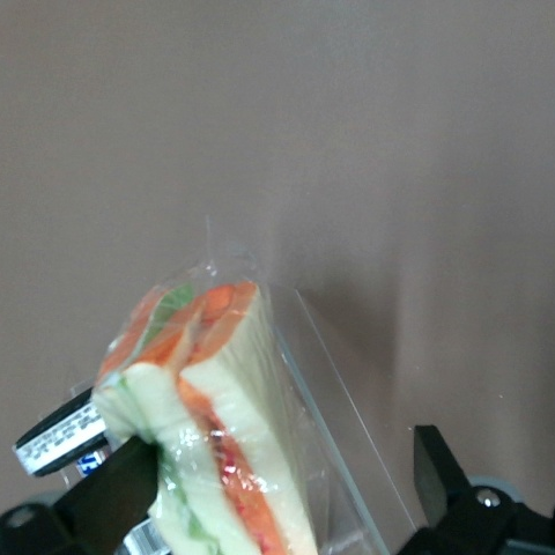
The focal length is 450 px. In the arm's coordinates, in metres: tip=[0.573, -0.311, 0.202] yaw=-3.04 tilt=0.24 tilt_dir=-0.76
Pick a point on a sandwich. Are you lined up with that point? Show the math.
Sandwich: at (214, 429)
Going straight down, the gripper lands at: (289, 431)
Gap right in the image ~ -0.016 m
Gap up in the image ~ 0.008 m
Image right, in the arm's axes = (cos(yaw), sin(yaw)) = (cos(-3.04), sin(-3.04)) = (-0.995, -0.101)
Image up, in the arm's axes = (-sin(yaw), cos(yaw)) = (0.101, -0.995)
Move = gap right * image right + gap up * image up = -0.016 * (-0.995, -0.101) + 0.008 * (0.101, -0.995) = (0.017, -0.006) m
New position = tip + move = (0.573, -0.311) + (0.017, -0.006) = (0.590, -0.317) m
Length of the move = sqrt(0.017**2 + (-0.006)**2) = 0.018 m
Lined up (within 0.02 m)? 0.018 < 0.02, so yes
